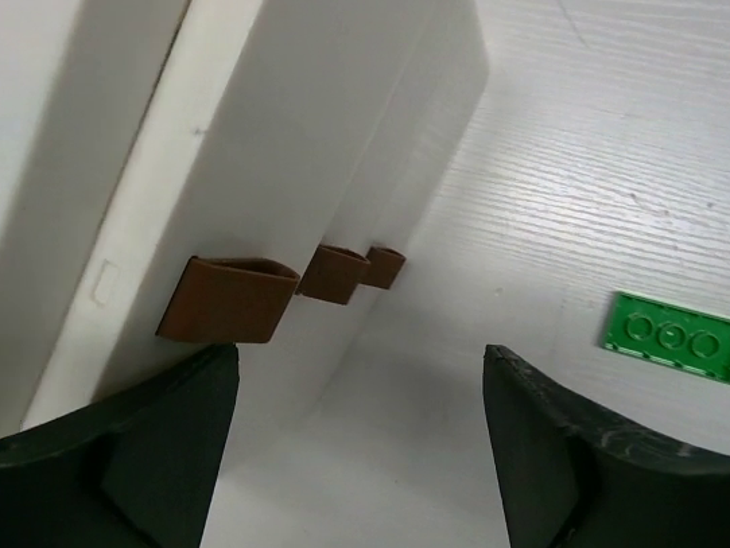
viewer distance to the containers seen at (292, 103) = 13 centimetres
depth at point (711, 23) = 27 centimetres
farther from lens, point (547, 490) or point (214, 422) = Point (214, 422)
